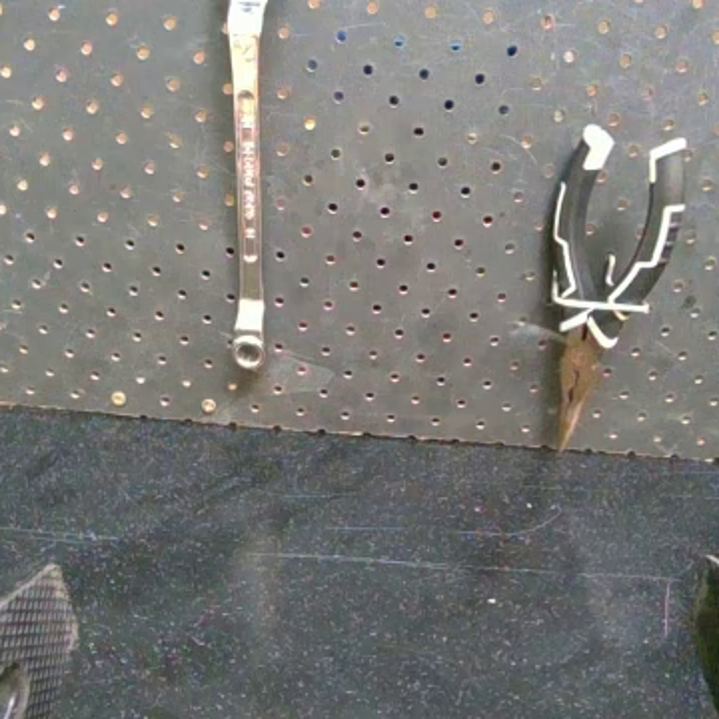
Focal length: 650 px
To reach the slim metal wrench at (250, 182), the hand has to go left.
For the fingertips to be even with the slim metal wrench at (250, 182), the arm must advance 24.1 centimetres.
